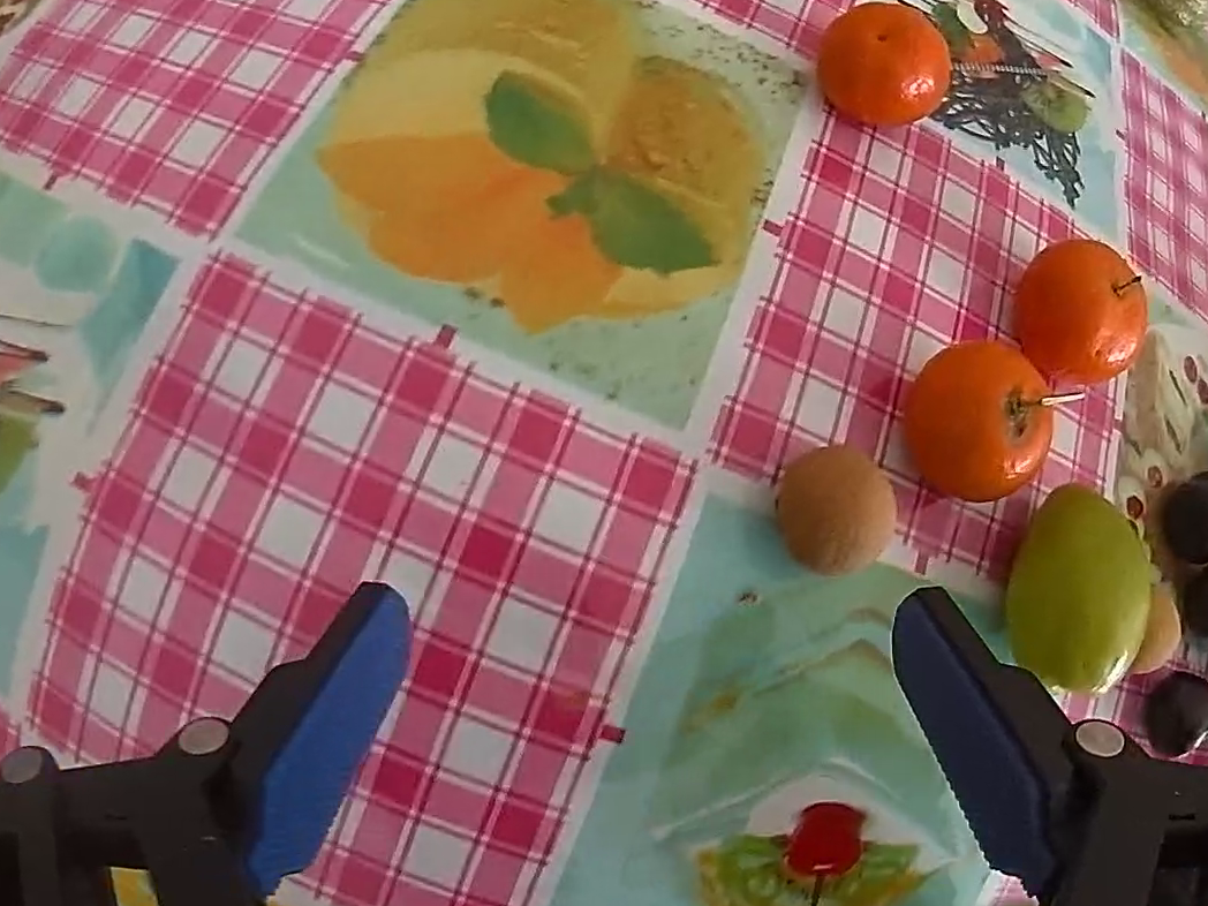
### If this photo were rotated a quarter turn clockwise, which part would the green apple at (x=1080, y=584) end up in, top or bottom?
Bottom.

### If I flick the green apple sideways toward whichever left-or-right border of the image is closest, does it go left or right?
Right.

